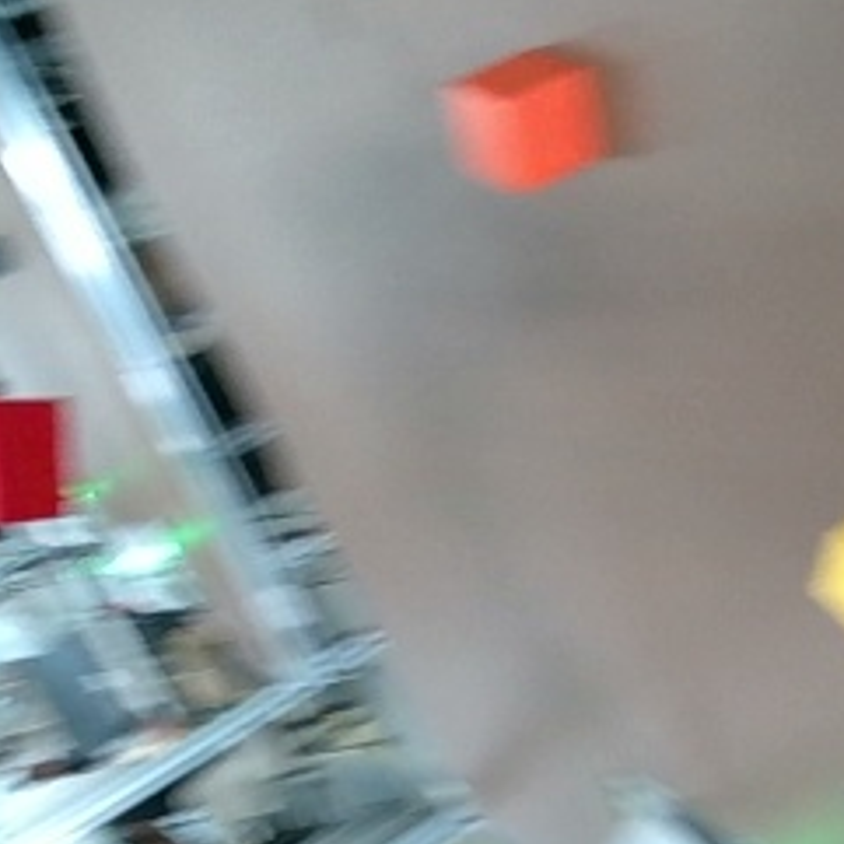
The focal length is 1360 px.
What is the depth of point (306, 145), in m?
1.042
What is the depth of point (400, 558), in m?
1.418
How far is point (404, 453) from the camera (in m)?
1.225
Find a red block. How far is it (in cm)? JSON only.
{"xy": [527, 117], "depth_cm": 67.1}
